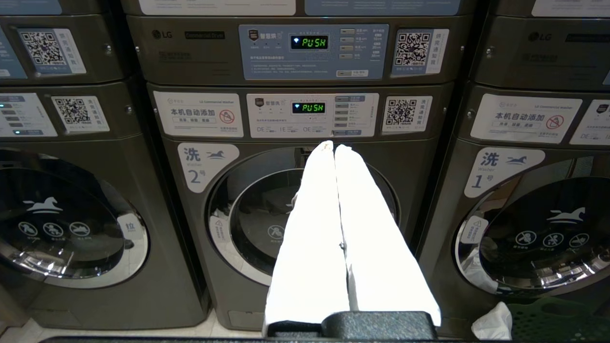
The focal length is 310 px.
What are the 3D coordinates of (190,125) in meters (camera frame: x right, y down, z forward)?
(-0.260, -0.104, 0.724)

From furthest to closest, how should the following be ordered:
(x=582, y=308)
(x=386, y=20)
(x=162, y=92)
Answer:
(x=582, y=308) → (x=162, y=92) → (x=386, y=20)

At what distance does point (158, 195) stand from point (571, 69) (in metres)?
1.004

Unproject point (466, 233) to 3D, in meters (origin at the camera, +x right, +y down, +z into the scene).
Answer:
(0.459, 0.177, 0.893)

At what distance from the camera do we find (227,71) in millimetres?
647

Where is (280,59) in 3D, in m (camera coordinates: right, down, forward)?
(-0.047, -0.220, 0.632)

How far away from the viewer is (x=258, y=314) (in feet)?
3.821

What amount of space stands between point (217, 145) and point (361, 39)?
0.394m

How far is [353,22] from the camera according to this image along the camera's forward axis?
23.37 inches

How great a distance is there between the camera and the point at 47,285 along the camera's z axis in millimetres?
1094

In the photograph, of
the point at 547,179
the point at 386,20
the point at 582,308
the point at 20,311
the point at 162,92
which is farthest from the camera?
the point at 20,311

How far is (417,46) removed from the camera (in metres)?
0.627

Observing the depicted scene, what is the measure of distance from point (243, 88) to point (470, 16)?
0.469 m

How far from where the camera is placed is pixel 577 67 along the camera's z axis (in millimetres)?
616

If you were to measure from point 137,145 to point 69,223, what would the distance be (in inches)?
14.94

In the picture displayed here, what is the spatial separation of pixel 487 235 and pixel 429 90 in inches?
19.16

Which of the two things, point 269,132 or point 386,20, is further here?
point 269,132

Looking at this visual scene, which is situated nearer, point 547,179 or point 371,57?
point 371,57

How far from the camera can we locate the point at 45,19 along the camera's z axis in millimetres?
603

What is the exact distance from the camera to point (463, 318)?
3.718 ft

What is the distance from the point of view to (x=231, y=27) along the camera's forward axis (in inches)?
23.51

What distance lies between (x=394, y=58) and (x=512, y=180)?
1.455 feet

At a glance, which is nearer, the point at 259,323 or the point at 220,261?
the point at 220,261
